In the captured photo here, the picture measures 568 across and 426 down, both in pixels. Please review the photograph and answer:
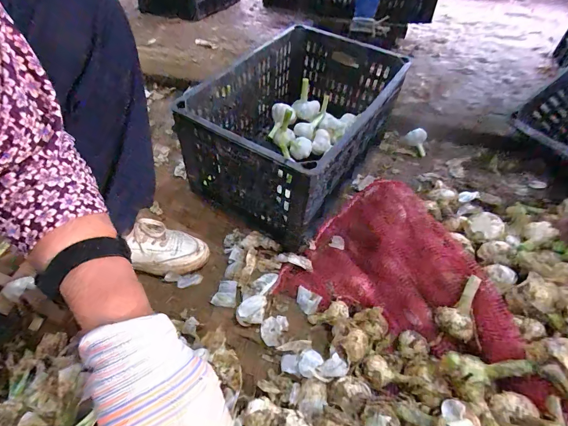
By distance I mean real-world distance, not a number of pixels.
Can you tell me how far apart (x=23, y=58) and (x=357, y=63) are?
2.285ft

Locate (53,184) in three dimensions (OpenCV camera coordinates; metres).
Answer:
(-0.200, -0.025, 0.266)

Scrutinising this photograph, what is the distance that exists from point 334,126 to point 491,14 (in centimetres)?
147.6

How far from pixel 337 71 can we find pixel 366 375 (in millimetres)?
672

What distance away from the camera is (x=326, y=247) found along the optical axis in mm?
649

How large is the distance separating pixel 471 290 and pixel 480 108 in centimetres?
62.5

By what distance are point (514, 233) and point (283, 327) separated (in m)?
0.446

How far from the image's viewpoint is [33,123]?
9.87 inches

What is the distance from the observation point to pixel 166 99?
1.009 meters

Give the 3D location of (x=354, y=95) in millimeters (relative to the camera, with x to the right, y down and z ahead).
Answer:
(176, -299, 834)

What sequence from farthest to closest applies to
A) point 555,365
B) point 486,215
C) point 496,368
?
point 486,215, point 496,368, point 555,365

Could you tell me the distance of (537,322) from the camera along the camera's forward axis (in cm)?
47.3

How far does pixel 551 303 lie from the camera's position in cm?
47.3

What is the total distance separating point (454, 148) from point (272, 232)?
1.843 feet

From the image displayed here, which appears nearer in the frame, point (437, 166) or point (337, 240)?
point (337, 240)

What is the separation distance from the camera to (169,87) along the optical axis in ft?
3.339

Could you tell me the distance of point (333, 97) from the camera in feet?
2.819

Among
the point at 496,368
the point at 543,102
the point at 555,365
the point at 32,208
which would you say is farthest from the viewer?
the point at 543,102

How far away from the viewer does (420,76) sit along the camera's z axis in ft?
3.298

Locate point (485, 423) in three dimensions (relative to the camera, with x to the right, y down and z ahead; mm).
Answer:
(231, 243, 395)

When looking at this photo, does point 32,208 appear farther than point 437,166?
No

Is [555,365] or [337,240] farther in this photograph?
[337,240]

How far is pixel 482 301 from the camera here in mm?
517
